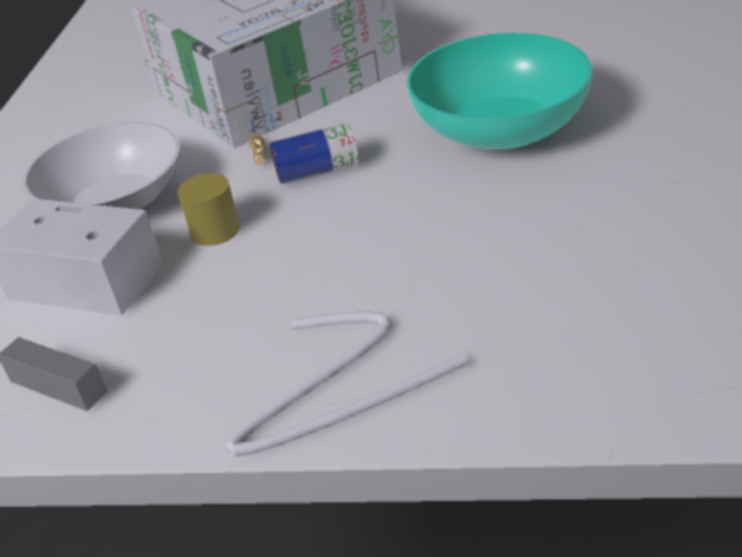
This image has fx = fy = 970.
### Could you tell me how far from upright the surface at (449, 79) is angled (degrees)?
37

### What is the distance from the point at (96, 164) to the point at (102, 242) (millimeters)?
171

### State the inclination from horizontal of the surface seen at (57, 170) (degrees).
55

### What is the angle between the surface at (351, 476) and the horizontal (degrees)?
88

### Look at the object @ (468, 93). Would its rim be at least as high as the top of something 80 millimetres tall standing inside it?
nope

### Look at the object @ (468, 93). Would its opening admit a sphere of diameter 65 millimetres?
yep

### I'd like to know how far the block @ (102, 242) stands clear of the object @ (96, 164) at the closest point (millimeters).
7

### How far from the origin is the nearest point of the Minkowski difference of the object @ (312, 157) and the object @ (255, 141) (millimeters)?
13

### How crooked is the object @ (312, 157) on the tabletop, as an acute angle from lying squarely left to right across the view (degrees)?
16

